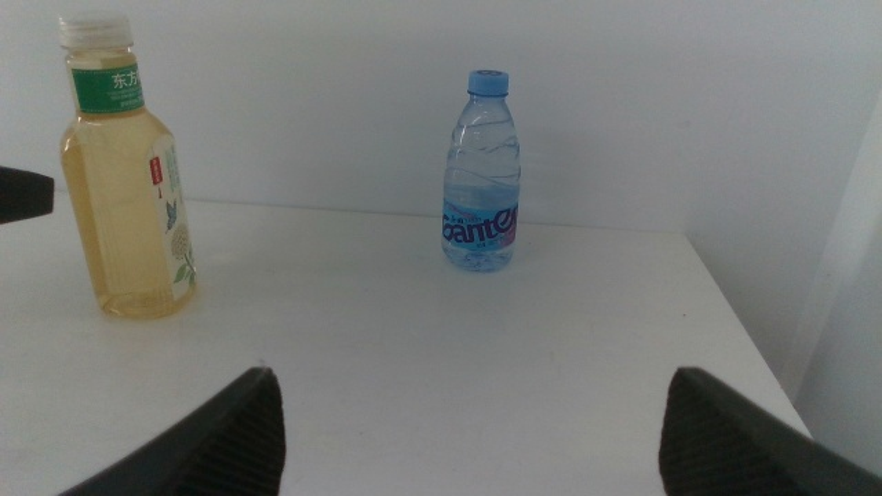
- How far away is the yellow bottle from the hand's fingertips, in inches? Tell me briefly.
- Roughly 14.1 inches.
